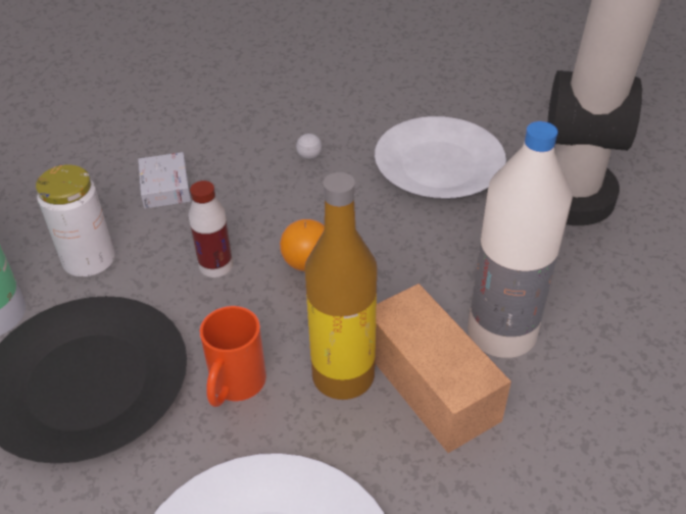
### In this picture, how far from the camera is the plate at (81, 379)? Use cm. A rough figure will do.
Approx. 97 cm.

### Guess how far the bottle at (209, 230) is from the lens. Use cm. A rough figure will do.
Approx. 103 cm.

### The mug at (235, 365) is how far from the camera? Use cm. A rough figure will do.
Approx. 90 cm.

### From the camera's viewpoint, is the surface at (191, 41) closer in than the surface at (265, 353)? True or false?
False.

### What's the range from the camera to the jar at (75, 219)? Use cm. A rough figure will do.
Approx. 102 cm.

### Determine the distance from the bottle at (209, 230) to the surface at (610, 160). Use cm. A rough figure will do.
Approx. 64 cm.

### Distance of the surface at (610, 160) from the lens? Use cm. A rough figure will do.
Approx. 126 cm.

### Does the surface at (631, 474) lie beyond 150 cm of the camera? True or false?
False.

